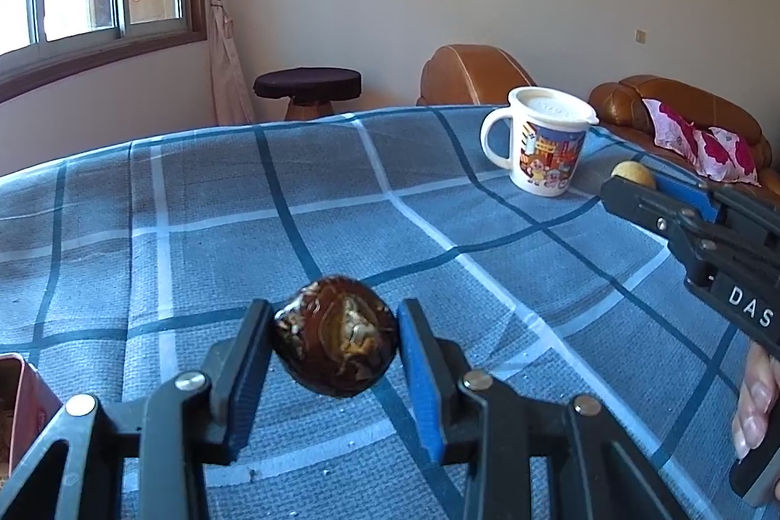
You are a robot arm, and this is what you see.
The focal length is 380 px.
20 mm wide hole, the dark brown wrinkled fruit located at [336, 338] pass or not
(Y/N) N.
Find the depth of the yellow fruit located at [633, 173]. 138 mm.
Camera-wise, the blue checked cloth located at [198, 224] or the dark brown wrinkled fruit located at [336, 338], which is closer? The dark brown wrinkled fruit.
